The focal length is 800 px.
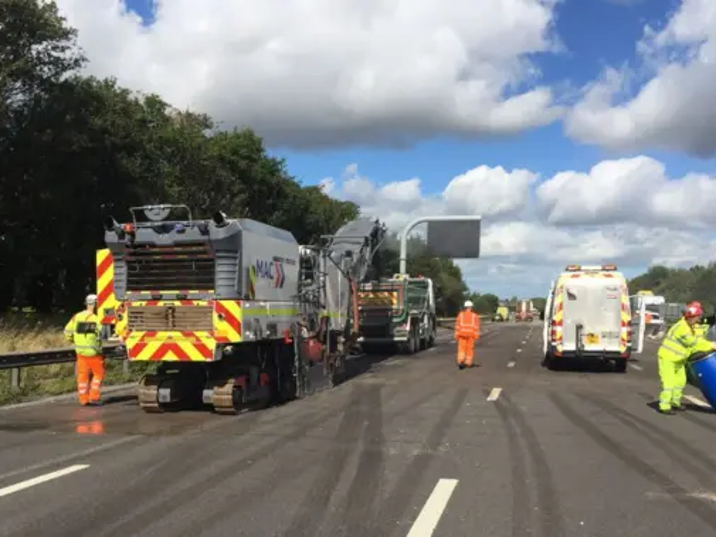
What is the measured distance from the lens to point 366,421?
11.1 m

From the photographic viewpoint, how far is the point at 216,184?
124ft

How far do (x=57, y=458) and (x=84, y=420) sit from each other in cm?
287

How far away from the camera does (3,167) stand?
28.0 meters

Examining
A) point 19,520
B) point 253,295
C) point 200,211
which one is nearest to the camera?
point 19,520

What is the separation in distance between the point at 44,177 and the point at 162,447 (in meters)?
22.1

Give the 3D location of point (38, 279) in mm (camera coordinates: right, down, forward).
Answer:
(-14290, 509, 35313)

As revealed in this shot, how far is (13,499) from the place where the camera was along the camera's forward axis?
254 inches

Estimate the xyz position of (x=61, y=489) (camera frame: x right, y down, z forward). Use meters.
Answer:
(-2.56, 1.91, 6.81)

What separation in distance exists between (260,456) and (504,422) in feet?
13.2

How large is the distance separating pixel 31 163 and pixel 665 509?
26.7 meters

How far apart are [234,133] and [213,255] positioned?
3271cm

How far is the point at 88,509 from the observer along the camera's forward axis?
20.3ft

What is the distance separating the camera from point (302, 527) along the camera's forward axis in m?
5.80

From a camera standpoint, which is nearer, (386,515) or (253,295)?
(386,515)

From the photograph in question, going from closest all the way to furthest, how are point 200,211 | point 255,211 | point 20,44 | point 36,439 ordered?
point 36,439, point 20,44, point 200,211, point 255,211

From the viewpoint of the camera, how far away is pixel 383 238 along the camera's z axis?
2147 centimetres

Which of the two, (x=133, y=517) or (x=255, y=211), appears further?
(x=255, y=211)

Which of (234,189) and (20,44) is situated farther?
(234,189)

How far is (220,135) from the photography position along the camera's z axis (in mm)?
42769

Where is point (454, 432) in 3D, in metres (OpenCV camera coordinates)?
(1.22, 2.08, 10.11)

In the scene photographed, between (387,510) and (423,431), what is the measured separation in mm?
3955

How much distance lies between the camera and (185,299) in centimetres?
1156
